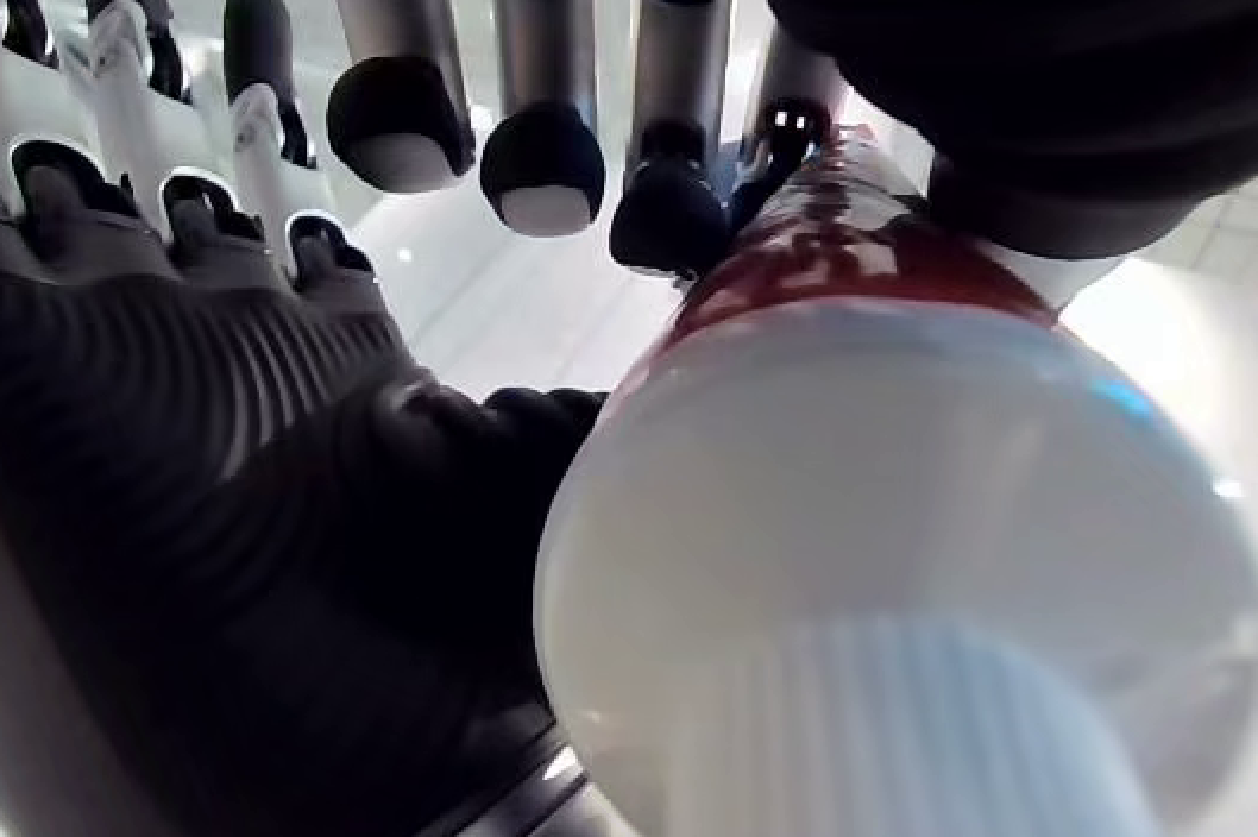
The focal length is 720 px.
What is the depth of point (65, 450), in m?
0.09
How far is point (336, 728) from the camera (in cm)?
9.2
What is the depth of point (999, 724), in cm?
4.1
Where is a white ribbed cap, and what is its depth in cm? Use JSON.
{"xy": [871, 757], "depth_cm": 4.0}
